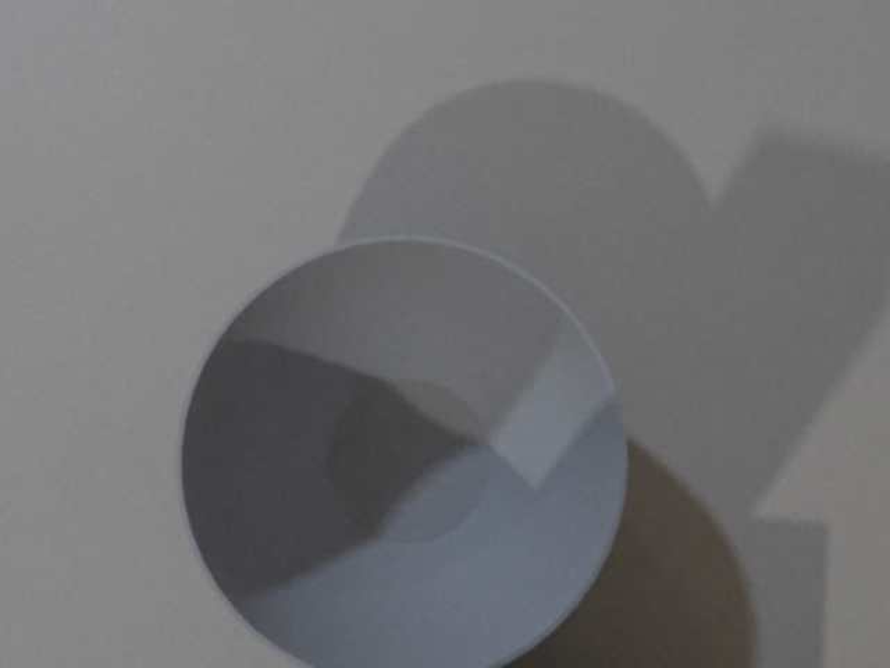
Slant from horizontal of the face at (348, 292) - 65 degrees
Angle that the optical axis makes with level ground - 81 degrees
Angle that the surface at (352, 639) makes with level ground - 67 degrees
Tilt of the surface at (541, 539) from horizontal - 56 degrees
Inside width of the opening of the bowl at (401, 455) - 0.102 meters
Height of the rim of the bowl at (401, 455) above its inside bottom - 0.053 meters
